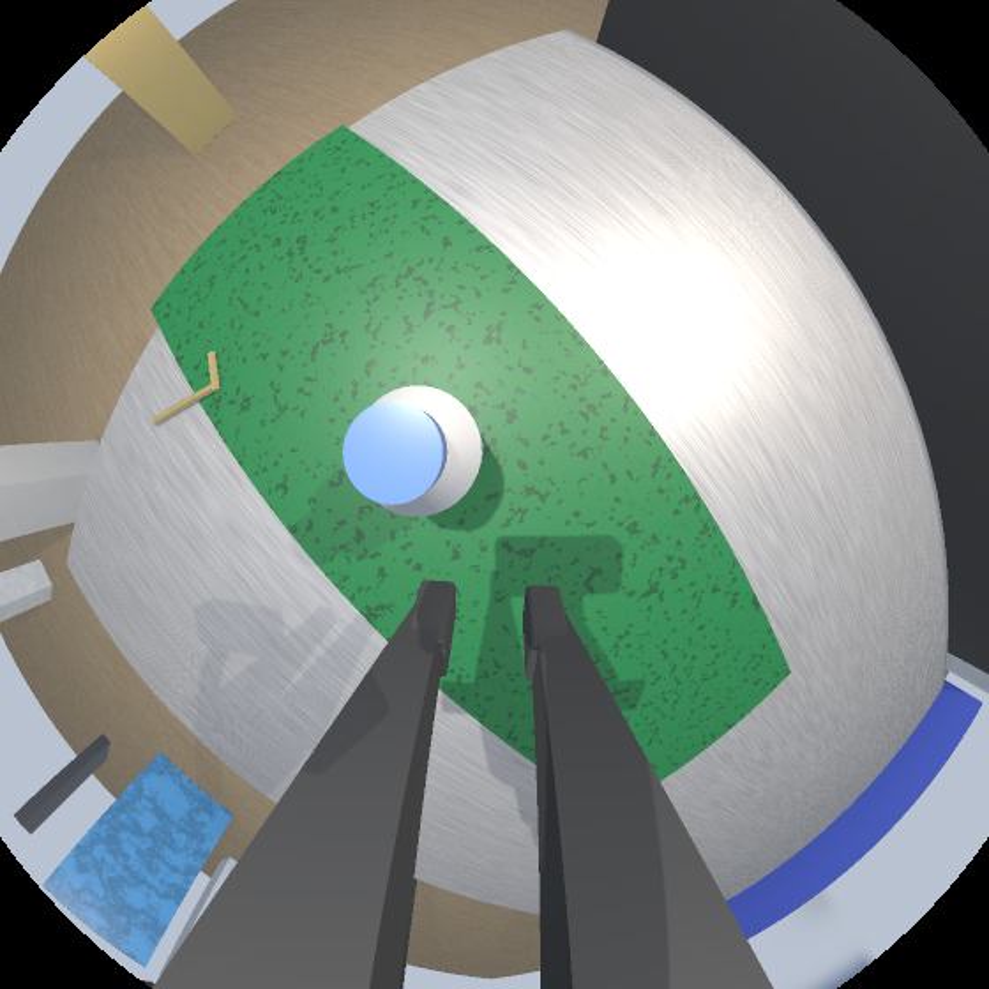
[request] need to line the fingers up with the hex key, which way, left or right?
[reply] left
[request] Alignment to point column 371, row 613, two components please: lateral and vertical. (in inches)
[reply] 3.3 inches to the left, 4.2 inches down
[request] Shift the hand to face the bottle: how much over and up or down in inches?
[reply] 0.9 inches to the left, 1.3 inches up
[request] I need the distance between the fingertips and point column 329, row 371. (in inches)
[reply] about 7.6 inches
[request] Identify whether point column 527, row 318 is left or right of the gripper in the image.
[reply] right
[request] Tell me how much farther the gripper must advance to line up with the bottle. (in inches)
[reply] about 0.9 inches
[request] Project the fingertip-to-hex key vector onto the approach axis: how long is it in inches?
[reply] about 5.5 inches
